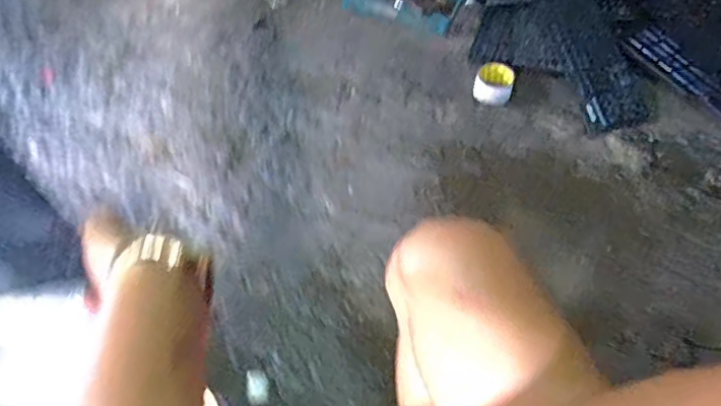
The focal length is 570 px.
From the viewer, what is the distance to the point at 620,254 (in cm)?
104.6

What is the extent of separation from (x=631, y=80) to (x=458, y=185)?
1.637 ft

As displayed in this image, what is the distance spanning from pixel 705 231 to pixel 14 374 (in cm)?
111.7

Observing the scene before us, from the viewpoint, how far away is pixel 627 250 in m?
1.05

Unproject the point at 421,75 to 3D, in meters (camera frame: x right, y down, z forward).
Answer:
(0.143, -0.297, 1.321)

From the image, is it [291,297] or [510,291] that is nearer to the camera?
[510,291]

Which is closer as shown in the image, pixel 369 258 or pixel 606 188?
pixel 369 258

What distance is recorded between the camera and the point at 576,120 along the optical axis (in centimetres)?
121.9

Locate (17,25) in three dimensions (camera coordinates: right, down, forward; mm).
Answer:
(-858, -444, 1419)

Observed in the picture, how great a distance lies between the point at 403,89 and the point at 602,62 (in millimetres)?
454

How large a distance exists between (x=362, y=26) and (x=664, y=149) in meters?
0.73

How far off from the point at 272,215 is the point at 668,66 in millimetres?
931

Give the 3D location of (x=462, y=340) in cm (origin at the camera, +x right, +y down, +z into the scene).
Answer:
(8.0, 10.8, 44.6)

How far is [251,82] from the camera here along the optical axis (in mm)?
1305

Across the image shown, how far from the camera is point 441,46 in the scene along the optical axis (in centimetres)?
136.2

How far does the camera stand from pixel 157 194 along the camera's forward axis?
1092 mm

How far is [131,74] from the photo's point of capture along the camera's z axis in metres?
1.33

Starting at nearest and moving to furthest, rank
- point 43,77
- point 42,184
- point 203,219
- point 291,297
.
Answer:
point 291,297 < point 203,219 < point 42,184 < point 43,77

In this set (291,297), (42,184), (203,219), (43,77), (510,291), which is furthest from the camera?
(43,77)

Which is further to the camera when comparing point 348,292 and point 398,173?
point 398,173

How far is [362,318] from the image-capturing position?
935mm

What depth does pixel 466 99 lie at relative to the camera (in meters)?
1.27

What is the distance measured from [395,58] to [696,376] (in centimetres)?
109.5
